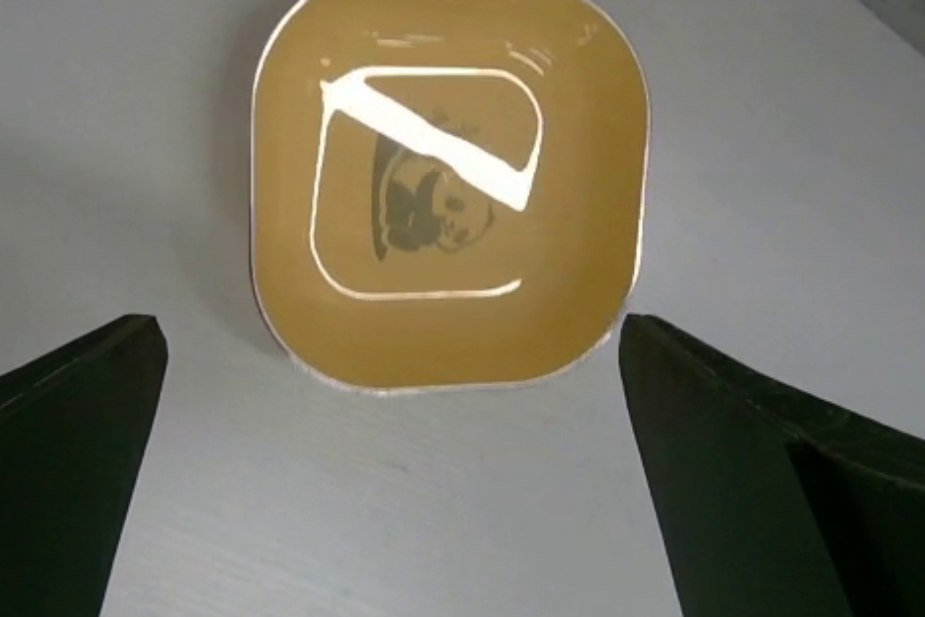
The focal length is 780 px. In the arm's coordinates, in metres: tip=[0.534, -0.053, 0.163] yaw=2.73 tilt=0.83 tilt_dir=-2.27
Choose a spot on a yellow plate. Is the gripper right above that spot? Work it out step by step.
Yellow plate: pixel (449, 121)
Going straight down, the gripper lands at: (292, 258)
Gap right in the picture ≈ 0.061 m
Gap up in the picture ≈ 0.048 m
Picture right, in the arm's axes = (cos(yaw), sin(yaw)) = (cos(2.73), sin(2.73)) = (-0.916, 0.400)
Picture up, in the arm's axes = (-sin(yaw), cos(yaw)) = (-0.400, -0.916)
Move = gap right × picture right + gap up × picture up = 0.061 × (-0.916, 0.400) + 0.048 × (-0.400, -0.916) = (-0.075, -0.020) m
New position = tip + move = (0.534, -0.053) + (-0.075, -0.020) = (0.459, -0.073) m
Length of the move = √((-0.075)² + (-0.020)²) = 0.078 m
Lined up (within 0.02 m)? 0.078 ≥ 0.02, so no
